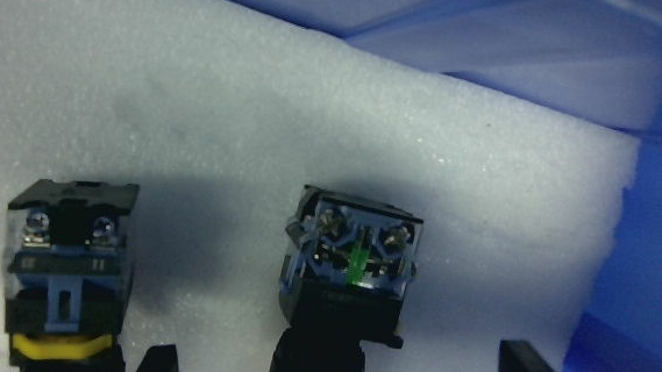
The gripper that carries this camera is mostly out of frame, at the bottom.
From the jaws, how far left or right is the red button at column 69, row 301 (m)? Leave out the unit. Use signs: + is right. -0.070
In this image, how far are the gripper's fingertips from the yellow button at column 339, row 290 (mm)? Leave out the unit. 21
